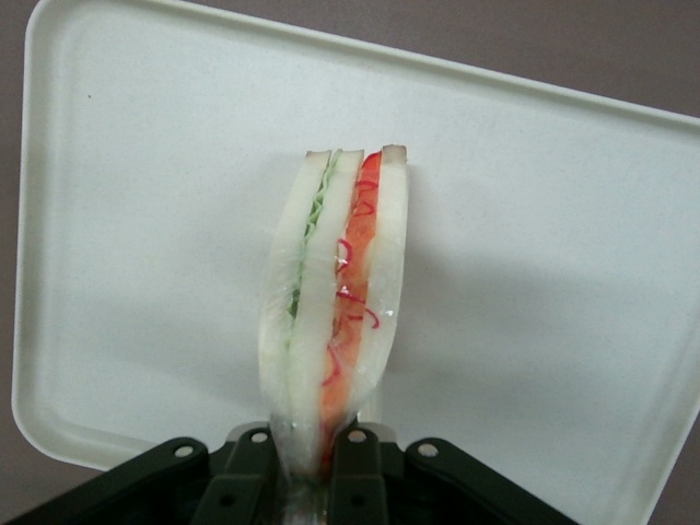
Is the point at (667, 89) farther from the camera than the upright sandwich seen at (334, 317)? yep
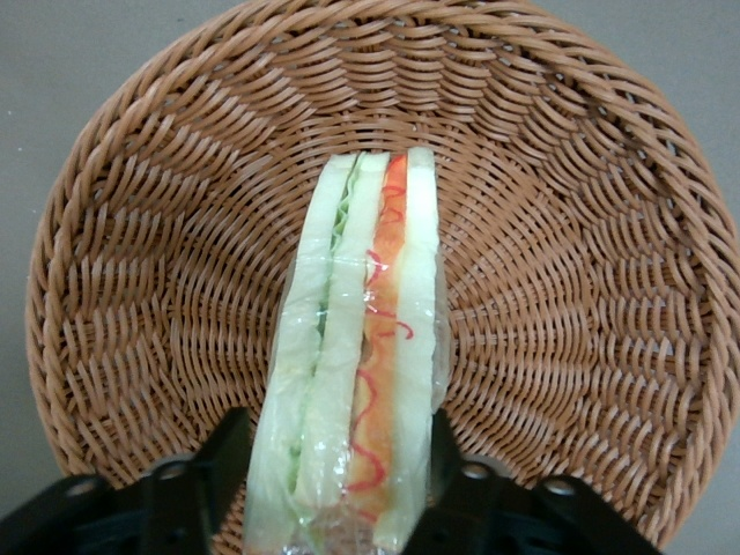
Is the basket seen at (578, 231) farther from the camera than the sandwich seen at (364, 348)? yep
